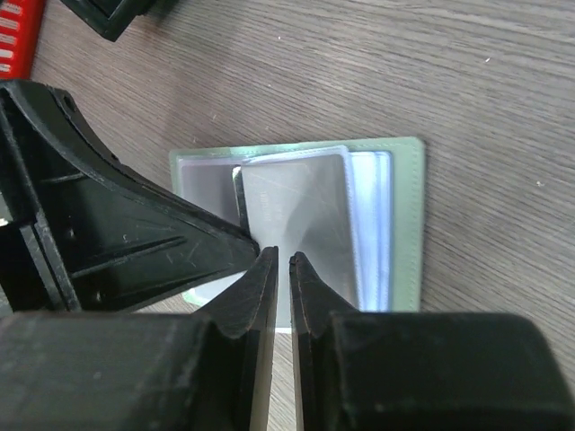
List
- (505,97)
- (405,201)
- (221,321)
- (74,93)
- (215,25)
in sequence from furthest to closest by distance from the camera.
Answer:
(74,93) → (215,25) → (405,201) → (505,97) → (221,321)

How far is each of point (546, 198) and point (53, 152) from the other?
0.625 feet

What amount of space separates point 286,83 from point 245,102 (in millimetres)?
30

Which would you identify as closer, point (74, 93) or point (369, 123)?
point (369, 123)

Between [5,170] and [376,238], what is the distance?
151mm

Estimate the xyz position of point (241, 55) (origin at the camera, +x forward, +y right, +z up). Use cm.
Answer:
(20.8, -2.8, 9.5)

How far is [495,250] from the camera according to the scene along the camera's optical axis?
141 millimetres

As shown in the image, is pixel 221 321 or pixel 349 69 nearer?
pixel 221 321

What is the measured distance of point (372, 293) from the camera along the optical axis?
0.170m

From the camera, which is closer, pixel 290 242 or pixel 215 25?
pixel 290 242

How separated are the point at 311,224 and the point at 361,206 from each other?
2.6 centimetres

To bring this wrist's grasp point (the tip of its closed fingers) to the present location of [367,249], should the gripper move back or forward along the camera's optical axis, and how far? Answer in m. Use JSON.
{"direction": "forward", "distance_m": 0.020}

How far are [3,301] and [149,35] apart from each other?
0.207 metres

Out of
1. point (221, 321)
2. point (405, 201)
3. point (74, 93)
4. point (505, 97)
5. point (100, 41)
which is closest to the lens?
point (221, 321)

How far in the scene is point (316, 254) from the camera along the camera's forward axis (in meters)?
0.165

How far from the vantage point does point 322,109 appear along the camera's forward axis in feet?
0.594

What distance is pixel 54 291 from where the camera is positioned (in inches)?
5.52

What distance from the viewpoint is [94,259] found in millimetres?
151

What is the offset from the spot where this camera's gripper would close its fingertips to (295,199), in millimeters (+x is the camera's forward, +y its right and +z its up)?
(13, 6, 25)

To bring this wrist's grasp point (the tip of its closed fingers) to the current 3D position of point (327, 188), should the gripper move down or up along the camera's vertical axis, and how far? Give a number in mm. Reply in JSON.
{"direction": "up", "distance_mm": 30}

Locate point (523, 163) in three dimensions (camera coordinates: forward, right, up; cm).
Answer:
(13.4, 9.0, 2.0)

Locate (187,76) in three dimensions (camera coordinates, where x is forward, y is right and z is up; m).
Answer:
(0.234, -0.068, 0.093)

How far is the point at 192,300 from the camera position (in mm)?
239

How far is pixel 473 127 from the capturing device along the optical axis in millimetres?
143

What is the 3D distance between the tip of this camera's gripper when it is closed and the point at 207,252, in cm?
3.9

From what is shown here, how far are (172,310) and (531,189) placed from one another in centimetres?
23.0

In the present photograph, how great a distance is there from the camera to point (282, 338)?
20.3 centimetres
